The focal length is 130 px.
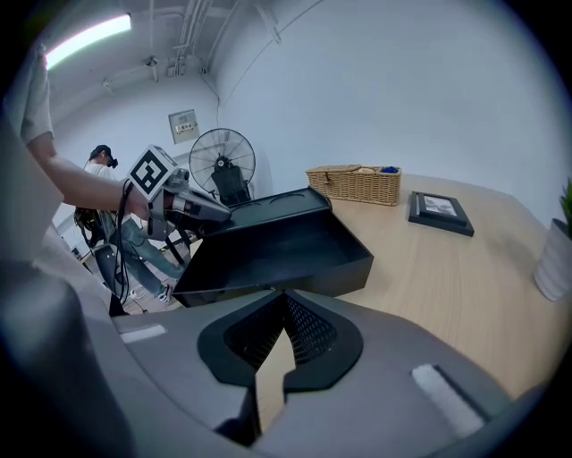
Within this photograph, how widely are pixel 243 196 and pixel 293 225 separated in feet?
6.50

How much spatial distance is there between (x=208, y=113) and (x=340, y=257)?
299.0 centimetres

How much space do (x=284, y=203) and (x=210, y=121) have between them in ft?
9.07

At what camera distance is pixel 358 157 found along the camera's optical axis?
758 mm

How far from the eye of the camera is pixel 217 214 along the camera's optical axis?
9.20 inches

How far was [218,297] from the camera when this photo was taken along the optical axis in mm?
128

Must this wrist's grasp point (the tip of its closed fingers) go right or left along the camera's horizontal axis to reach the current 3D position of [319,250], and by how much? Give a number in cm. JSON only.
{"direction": "right", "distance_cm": 6.1}

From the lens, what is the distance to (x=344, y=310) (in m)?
0.07

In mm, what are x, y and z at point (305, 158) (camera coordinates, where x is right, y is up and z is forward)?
(154, 575, 1108)

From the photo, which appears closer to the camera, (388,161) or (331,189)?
(331,189)

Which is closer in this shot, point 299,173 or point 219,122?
point 299,173

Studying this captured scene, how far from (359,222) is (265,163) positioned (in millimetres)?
1549

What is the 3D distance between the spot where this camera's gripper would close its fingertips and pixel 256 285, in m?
0.03

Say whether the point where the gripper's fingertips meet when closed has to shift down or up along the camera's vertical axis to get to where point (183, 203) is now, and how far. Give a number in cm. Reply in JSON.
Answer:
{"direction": "up", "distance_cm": 8.8}

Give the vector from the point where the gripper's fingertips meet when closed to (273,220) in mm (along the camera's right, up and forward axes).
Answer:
(-18, 59, 119)

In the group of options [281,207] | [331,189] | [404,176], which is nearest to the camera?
[281,207]

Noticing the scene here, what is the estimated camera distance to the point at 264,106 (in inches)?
44.84

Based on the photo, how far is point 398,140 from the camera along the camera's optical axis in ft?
1.74

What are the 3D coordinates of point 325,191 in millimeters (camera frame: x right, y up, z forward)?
(133, 114, 455)

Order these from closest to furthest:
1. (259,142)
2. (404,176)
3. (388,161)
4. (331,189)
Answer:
(331,189), (404,176), (388,161), (259,142)

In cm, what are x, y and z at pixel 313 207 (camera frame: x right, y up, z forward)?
(4.5, 3.1, 23.5)

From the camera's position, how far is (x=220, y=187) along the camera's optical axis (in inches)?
69.49

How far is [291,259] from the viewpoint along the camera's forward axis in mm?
217

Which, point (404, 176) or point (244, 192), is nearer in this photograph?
point (404, 176)

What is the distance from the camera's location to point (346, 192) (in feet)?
1.32

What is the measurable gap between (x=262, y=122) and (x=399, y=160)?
138.0 cm

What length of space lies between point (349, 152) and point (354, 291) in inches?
35.92
